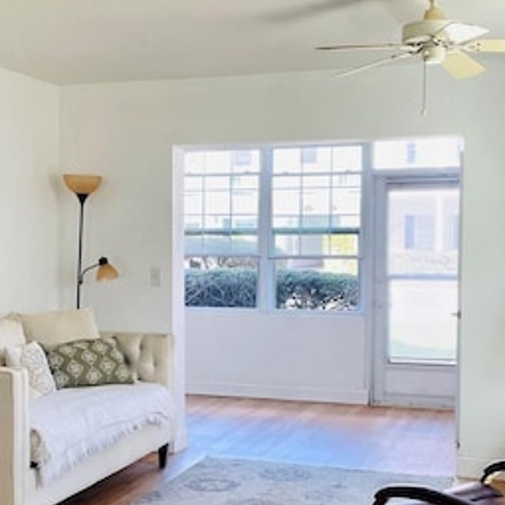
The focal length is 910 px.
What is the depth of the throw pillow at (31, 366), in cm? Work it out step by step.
Edges: (21, 345), (38, 396)
True size ≈ 28.4 cm
Size in pixels = sqrt((38 - 21)^2 + (396 - 345)^2) = 54 px
Distance from the camera = focal length * true size / size in pixels = 910 * 28.4 / 54 = 478.6 cm
